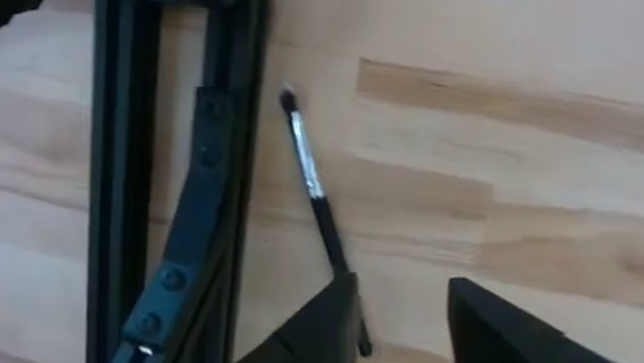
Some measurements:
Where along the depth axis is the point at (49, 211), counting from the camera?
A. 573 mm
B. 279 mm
B.
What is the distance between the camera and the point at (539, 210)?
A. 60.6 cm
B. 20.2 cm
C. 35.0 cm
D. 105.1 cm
B.
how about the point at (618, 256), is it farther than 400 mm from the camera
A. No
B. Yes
A.
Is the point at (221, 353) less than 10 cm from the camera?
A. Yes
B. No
B.
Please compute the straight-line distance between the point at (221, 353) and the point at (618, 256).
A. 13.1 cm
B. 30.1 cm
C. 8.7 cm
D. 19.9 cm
D.
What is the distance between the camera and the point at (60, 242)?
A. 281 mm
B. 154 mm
A.
